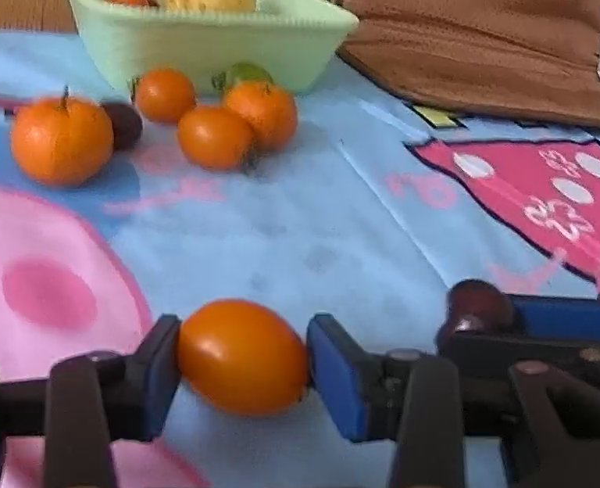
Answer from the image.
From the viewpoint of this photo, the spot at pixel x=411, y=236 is 252 mm away.
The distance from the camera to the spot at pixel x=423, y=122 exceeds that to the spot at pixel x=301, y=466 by 212 mm.
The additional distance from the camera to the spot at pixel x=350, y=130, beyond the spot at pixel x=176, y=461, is 182 mm.
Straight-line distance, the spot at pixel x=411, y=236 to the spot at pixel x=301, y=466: 128 mm.
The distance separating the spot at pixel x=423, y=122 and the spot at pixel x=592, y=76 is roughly 356 mm.
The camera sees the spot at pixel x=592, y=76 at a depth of 586 mm.
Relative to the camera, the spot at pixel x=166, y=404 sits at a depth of 122 mm.
